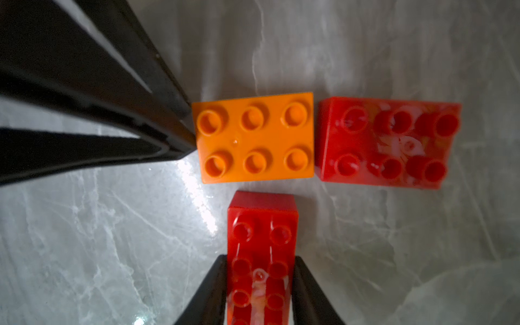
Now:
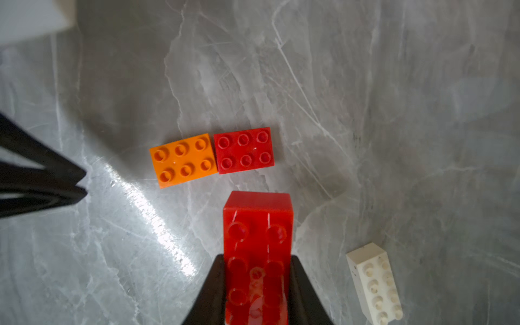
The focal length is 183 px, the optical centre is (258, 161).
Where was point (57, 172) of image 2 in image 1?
moved
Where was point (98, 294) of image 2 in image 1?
[107, 291]
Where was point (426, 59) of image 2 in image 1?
out of view
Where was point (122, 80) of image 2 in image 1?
out of view
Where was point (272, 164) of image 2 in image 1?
[437, 185]
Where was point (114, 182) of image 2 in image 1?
hidden
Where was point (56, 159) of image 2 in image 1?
moved
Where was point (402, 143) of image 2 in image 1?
out of view
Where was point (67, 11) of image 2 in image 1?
out of view
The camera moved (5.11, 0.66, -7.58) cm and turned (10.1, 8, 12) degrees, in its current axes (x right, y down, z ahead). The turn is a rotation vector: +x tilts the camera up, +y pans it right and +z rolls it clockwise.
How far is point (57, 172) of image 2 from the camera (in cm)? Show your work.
In image 1: it moved, so can't triangulate
Depth by eye ≈ 11.3 cm
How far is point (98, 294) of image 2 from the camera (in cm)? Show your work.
In image 1: (107, 291)
Lens distortion: small, but non-square pixels can throw off triangulation
Depth by eye ≈ 16.5 cm
